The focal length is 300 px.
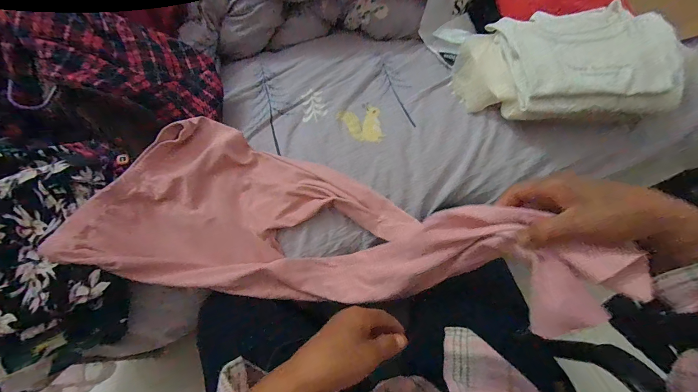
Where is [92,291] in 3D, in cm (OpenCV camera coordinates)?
(-37.1, 13.8, 43.3)

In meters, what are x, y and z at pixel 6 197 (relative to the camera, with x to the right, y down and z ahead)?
(-0.528, 0.002, 0.461)

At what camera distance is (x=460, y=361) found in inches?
14.85

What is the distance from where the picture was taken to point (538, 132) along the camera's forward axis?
1.938ft

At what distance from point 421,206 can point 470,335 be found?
24.8 centimetres

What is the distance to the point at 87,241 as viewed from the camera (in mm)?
444

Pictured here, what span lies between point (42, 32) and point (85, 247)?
37.2 cm

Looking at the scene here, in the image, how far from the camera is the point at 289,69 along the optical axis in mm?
749

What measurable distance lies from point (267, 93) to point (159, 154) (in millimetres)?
283

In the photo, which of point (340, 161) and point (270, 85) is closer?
point (340, 161)

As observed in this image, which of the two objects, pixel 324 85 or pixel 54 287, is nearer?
pixel 54 287

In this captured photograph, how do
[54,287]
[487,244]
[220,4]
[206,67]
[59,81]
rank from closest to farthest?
[487,244] < [54,287] < [59,81] < [206,67] < [220,4]

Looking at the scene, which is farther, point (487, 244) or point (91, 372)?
point (91, 372)

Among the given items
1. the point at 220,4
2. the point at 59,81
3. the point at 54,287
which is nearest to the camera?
the point at 54,287

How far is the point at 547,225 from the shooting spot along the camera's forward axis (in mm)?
289

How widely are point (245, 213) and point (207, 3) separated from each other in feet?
1.641

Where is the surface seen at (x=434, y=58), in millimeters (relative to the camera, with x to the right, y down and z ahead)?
(211, -342, 741)

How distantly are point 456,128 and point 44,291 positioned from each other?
742 millimetres

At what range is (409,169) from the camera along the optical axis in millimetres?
595

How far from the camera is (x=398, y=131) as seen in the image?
24.90 inches

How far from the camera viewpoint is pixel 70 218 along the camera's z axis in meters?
0.461

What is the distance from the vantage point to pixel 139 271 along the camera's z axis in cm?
45.8

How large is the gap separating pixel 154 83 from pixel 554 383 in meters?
0.791
